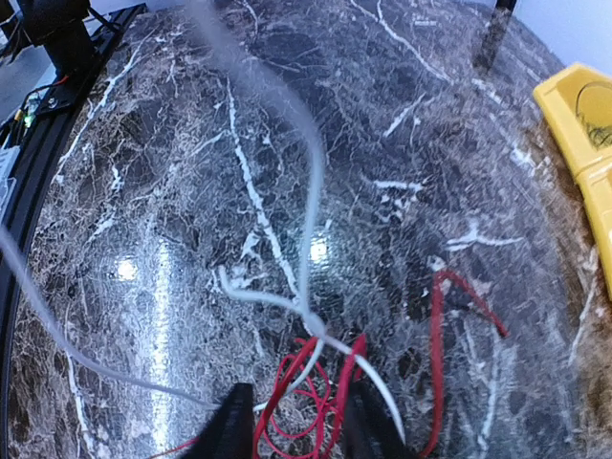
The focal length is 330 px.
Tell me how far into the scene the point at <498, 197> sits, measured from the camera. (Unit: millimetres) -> 238
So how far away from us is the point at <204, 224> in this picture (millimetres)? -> 230
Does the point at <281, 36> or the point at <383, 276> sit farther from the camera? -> point at <281, 36>
